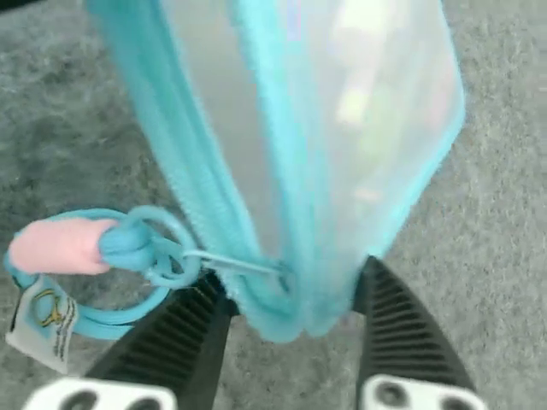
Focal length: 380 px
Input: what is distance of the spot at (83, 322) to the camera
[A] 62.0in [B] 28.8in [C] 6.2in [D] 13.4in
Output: C
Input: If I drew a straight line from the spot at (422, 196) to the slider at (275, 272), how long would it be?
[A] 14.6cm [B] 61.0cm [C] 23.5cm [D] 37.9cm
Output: A
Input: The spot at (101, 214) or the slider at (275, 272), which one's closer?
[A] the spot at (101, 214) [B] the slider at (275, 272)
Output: B
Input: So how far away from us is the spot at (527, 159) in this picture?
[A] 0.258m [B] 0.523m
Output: A
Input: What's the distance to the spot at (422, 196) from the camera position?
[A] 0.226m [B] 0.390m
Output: A
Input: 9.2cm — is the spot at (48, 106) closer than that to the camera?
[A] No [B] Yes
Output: A
